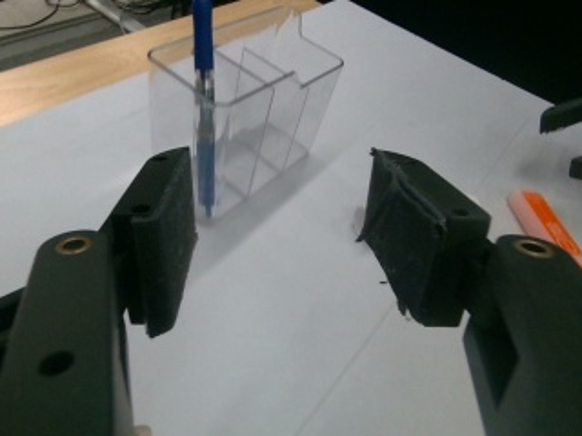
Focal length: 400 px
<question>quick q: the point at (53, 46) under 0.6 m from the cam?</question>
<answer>no</answer>
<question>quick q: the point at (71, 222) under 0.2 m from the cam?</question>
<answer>no</answer>
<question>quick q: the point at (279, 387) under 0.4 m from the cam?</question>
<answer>yes</answer>
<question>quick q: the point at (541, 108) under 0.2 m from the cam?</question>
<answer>no</answer>
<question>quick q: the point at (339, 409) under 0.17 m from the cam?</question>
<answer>no</answer>
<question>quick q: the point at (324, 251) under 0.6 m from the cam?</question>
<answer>yes</answer>
